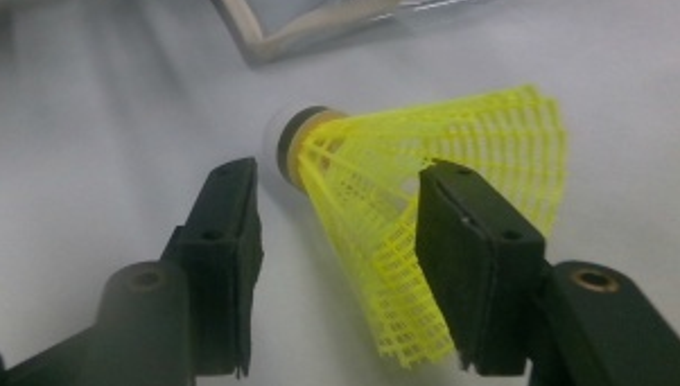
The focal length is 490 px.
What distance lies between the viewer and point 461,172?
3.70 inches

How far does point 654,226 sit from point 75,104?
21.1 centimetres

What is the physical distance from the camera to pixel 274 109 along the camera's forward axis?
18.4 cm

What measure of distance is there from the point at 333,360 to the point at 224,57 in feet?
0.45

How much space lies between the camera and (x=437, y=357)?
125mm

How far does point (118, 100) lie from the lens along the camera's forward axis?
0.20 meters

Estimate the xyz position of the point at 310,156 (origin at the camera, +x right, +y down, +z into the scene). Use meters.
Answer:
(-0.007, -0.009, 0.121)

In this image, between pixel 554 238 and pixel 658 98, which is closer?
pixel 554 238

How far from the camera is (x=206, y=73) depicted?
7.95 inches

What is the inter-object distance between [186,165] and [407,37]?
10.5 cm

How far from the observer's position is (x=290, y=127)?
0.14m

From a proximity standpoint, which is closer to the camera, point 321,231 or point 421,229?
point 421,229

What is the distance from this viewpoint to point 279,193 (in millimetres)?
160

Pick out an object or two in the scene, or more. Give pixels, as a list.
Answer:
- yellow shuttlecock [373, 170]

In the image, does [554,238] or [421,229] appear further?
[554,238]

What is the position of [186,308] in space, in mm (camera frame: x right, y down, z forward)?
(-20, 15, 64)

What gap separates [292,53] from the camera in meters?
0.20

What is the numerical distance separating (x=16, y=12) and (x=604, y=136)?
0.955 feet
